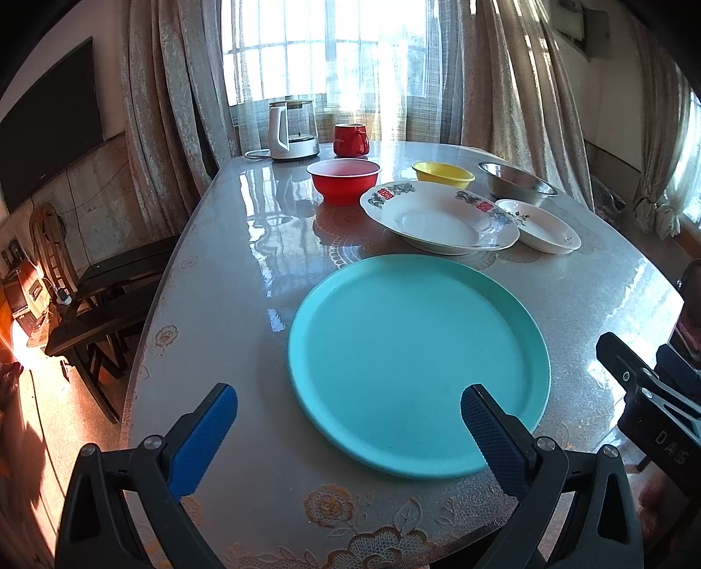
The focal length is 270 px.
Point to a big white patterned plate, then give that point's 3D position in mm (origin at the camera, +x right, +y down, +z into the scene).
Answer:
(438,217), at (126, -125, 347)

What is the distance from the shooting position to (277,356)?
18.9 centimetres

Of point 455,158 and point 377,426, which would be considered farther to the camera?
point 455,158

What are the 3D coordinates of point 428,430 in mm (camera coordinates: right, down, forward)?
(48, 75, 144)

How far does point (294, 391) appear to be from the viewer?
157mm

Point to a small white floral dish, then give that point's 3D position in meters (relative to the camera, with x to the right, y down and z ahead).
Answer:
[539, 226], at (0.313, -0.132, 0.345)

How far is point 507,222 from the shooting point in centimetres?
28.2

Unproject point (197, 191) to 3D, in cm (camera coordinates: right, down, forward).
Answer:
(-63.8, -48.5, 92.5)

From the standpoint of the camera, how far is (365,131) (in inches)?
22.42

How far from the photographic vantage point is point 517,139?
80.7cm

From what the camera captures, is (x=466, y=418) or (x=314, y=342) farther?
(x=314, y=342)

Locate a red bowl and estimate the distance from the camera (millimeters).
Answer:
(344, 180), 331 millimeters

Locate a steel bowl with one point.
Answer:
(515, 183)

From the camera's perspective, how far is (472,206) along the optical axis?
32.7 centimetres

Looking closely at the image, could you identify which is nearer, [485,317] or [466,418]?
[466,418]

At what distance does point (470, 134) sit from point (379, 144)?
55.1 centimetres

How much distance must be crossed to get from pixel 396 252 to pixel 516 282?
0.136 m

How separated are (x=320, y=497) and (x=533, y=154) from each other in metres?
1.359

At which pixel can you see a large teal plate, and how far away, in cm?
[416, 363], 17.9 cm

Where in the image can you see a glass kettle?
(292, 129)

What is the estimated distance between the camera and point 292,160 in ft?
1.945

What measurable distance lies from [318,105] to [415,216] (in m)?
0.969

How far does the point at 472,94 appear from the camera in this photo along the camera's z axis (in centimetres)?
79.3
